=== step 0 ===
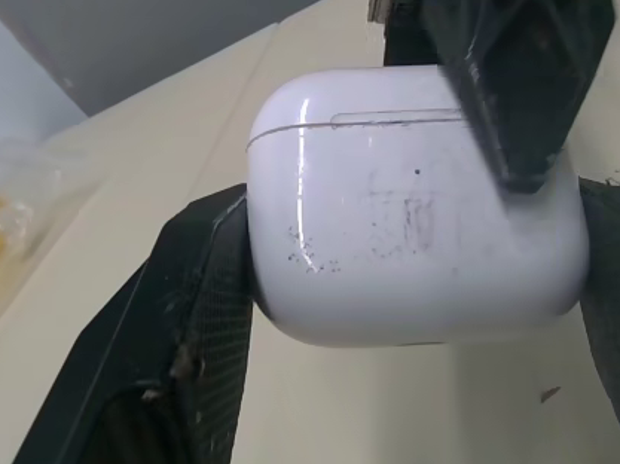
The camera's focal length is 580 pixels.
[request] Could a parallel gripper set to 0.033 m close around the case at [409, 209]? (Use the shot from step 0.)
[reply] No.
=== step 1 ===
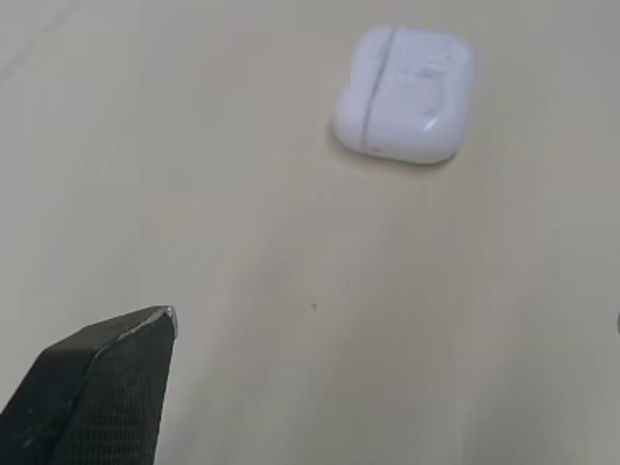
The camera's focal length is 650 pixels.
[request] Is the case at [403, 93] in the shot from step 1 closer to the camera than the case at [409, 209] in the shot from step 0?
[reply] No.
